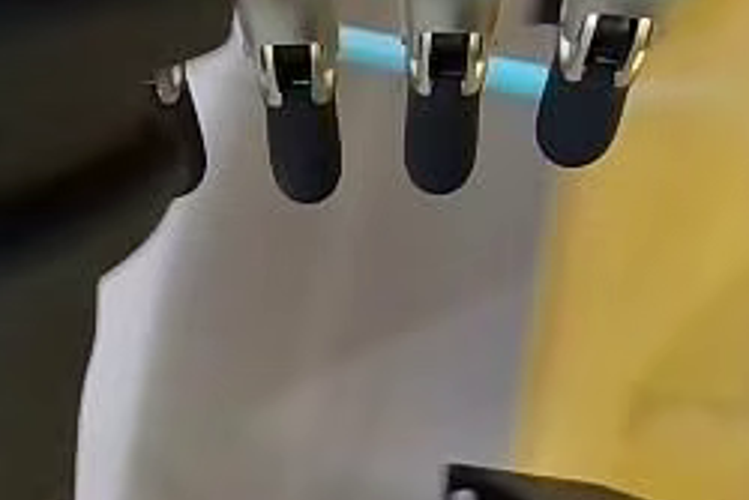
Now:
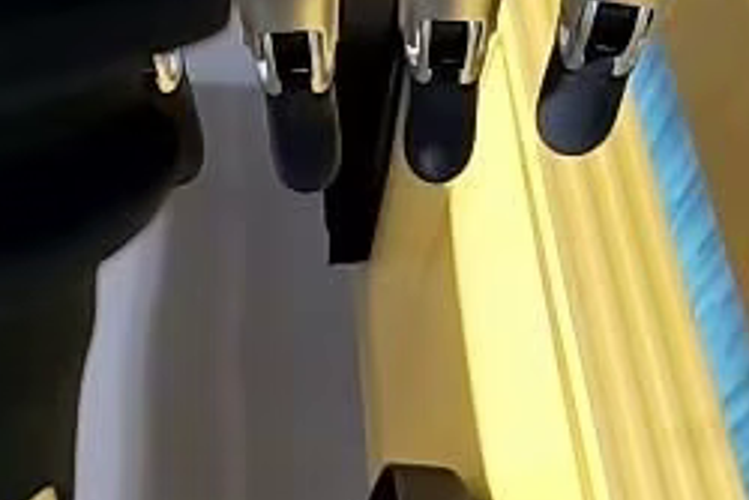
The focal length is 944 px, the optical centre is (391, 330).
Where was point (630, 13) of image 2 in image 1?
on the gripper
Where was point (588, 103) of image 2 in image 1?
on the gripper
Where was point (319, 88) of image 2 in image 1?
on the gripper
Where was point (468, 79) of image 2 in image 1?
on the gripper
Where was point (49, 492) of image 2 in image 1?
on the gripper
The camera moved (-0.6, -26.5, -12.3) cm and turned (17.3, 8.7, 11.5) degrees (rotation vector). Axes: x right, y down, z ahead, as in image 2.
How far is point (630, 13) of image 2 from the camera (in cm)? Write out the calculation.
Match in image 1: it moves with the camera, so can't triangulate
Estimated depth ≈ 13.9 cm
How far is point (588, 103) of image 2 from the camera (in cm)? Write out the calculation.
Match in image 1: it moves with the camera, so can't triangulate
Estimated depth ≈ 16.0 cm
